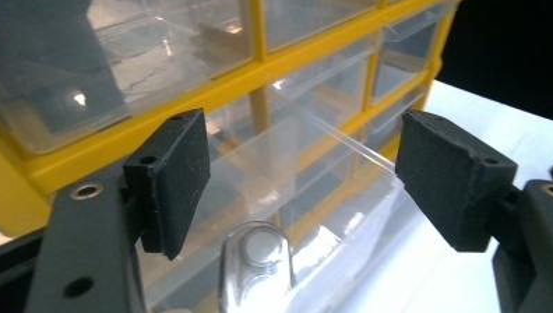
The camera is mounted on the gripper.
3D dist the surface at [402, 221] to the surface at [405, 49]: 19 cm
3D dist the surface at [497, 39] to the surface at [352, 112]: 71 cm
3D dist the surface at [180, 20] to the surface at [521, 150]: 48 cm
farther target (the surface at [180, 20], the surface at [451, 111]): the surface at [451, 111]
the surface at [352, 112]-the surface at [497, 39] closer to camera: the surface at [352, 112]
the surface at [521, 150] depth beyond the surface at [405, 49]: 12 cm
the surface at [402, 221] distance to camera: 34 cm
